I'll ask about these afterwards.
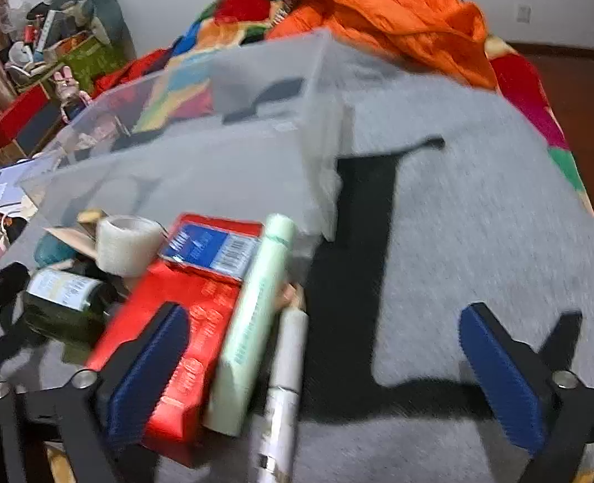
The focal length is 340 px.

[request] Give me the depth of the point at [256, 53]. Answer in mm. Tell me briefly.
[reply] Looks like 269 millimeters.
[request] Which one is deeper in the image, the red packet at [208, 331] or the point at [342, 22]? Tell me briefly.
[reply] The point at [342, 22] is the farther one.
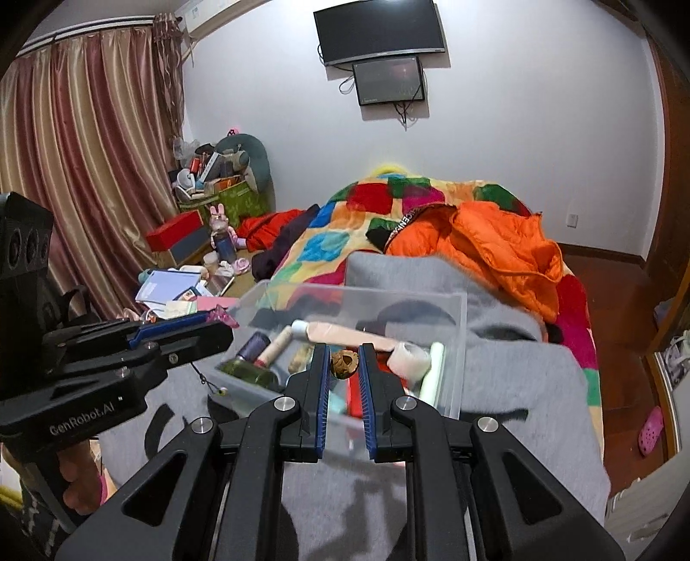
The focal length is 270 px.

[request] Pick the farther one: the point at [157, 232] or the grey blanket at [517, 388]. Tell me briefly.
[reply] Probably the point at [157, 232].
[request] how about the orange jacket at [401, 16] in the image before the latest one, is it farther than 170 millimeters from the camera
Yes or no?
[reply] yes
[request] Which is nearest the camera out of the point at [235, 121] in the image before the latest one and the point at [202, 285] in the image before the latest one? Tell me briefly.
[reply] The nearer one is the point at [202, 285] in the image before the latest one.
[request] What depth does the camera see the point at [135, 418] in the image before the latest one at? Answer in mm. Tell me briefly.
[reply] It's 72 millimeters away.
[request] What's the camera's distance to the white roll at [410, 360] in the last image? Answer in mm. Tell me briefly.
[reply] The depth is 236 millimeters.
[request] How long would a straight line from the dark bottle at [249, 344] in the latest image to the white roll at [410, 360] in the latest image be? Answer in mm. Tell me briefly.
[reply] Approximately 188 millimeters.
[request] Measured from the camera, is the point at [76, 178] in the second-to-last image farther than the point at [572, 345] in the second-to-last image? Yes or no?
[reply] yes
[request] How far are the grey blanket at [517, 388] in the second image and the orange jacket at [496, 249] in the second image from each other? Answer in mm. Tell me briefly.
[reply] They're about 273 millimeters apart.
